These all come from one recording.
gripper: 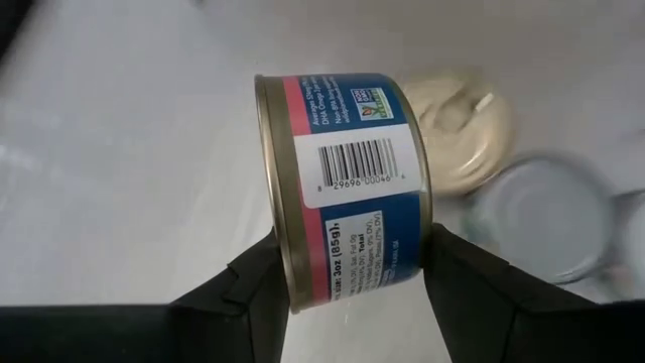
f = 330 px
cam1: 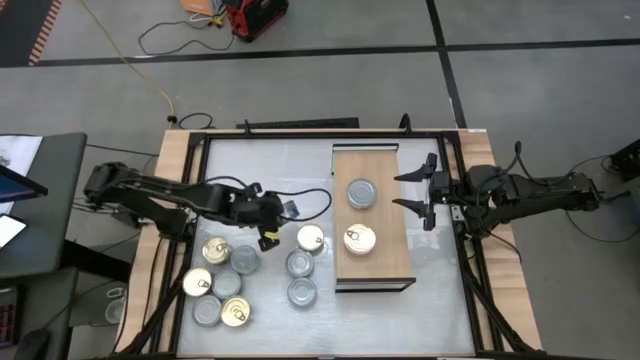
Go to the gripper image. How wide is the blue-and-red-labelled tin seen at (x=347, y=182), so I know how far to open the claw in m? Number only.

0.04

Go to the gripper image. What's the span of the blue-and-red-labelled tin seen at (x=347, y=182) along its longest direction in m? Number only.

0.06

